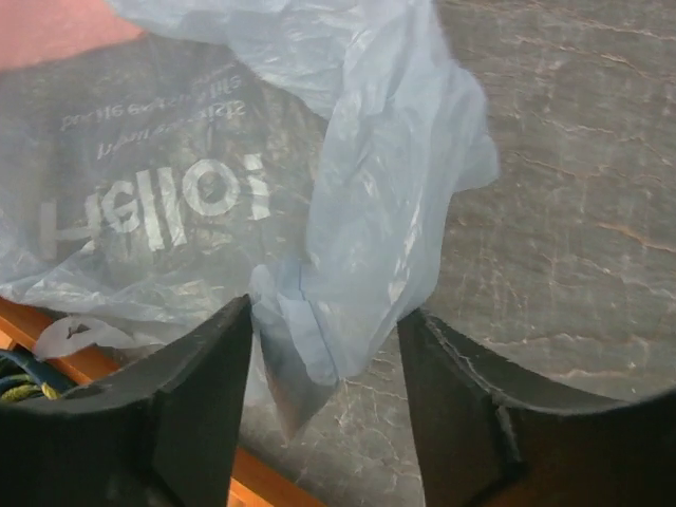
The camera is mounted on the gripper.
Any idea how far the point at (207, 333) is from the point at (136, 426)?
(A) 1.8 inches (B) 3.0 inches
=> (A) 1.8 inches
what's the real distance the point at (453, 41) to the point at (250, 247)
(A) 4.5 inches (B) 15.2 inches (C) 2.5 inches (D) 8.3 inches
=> (D) 8.3 inches
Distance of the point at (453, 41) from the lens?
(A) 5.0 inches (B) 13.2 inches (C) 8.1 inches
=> (B) 13.2 inches
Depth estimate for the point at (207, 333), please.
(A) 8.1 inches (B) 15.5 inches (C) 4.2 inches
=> (C) 4.2 inches
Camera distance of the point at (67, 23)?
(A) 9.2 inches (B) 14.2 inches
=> (B) 14.2 inches
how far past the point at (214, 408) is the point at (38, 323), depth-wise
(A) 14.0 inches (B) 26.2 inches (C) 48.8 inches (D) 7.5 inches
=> (D) 7.5 inches
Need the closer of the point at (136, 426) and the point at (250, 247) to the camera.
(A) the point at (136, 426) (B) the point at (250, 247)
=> (A) the point at (136, 426)
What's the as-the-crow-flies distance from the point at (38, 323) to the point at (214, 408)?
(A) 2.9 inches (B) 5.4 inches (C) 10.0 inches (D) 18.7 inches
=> (C) 10.0 inches
